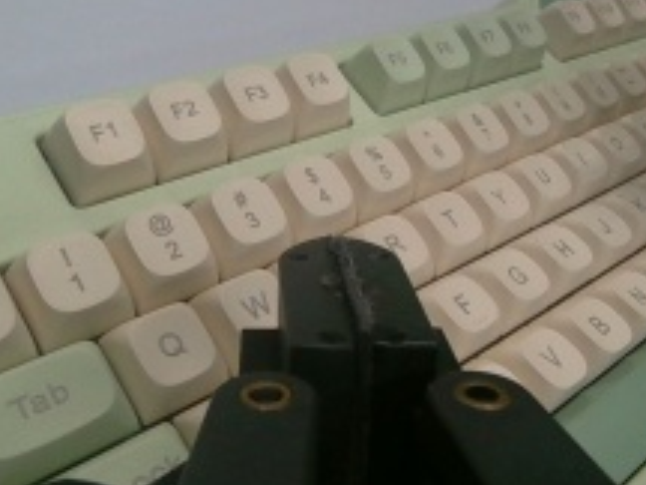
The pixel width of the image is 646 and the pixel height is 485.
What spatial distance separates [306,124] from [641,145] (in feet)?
0.367

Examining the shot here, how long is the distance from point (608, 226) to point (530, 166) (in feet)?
0.082

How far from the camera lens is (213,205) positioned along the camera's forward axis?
12.8 centimetres

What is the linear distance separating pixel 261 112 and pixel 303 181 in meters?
0.020

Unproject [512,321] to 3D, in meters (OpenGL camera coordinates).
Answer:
(0.041, -0.018, -0.146)

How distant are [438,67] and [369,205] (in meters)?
0.057

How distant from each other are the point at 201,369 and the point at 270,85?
73 mm

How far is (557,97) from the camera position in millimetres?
198

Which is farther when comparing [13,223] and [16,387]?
[13,223]

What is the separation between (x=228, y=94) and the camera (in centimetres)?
14.6

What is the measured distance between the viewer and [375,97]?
0.577 ft

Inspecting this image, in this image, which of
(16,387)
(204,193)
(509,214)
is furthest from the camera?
(509,214)

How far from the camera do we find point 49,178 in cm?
12.8

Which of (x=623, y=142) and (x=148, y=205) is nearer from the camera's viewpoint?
(x=148, y=205)

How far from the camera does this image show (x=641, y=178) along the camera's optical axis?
0.653 ft

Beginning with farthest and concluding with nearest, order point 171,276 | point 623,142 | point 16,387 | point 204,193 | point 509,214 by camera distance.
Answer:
point 623,142, point 509,214, point 204,193, point 171,276, point 16,387

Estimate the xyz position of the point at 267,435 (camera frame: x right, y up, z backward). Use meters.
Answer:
(-0.006, -0.019, -0.064)

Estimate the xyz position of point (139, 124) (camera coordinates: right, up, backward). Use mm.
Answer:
(-39, 25, -137)

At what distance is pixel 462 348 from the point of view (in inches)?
5.30

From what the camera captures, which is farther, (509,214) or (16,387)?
(509,214)

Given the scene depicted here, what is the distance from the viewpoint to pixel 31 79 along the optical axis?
7.30 inches

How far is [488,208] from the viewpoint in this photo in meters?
0.162

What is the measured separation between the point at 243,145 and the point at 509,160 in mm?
77
